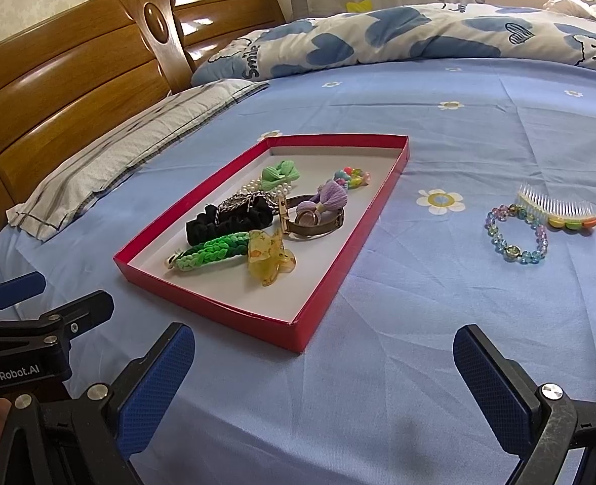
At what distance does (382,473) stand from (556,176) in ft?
1.085

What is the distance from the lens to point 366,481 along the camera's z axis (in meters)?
0.109

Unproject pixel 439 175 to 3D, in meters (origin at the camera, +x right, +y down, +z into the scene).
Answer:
(0.150, -0.072, 0.303)

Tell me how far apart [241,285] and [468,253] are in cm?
17.5

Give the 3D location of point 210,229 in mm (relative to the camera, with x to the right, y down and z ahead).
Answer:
(-82, -12, 286)

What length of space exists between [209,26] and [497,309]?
148.3cm

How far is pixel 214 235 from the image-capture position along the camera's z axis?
285 mm

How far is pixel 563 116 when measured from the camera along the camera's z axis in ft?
1.131

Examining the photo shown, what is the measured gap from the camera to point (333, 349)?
6.89 inches

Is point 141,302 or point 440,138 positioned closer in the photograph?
point 141,302

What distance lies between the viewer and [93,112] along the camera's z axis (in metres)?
0.793

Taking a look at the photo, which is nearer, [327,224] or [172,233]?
[327,224]

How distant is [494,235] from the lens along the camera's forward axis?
21.3cm

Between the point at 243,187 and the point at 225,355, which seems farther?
the point at 243,187

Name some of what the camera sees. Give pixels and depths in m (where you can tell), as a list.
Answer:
- small clear-toothed comb [558, 206]
- green bow [281, 174]: 0.338 m
- rolled duvet [416, 35]: 0.720 m
- beaded bracelet [515, 232]
- pale blue sheet [408, 343]: 0.164 m
- purple hair tie [332, 196]

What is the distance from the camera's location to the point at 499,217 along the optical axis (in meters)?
0.227

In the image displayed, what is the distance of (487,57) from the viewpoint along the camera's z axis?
0.645m

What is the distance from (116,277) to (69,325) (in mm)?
181
